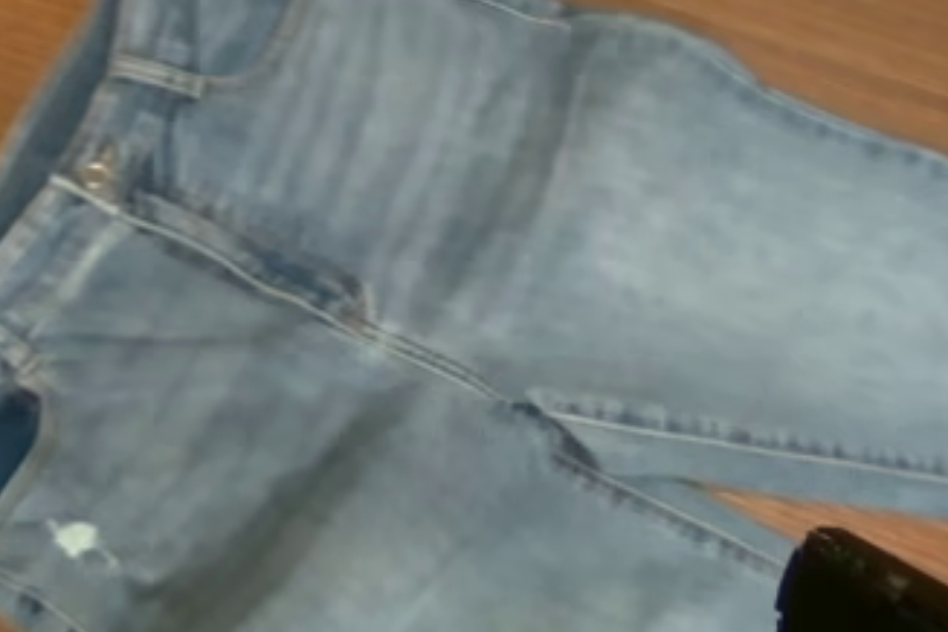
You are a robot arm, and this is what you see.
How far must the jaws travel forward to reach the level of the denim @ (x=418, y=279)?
It's 0.372 m.

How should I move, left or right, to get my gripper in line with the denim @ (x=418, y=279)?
I'm going with right.

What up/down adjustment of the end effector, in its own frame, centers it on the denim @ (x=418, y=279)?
Move 0.175 m down.

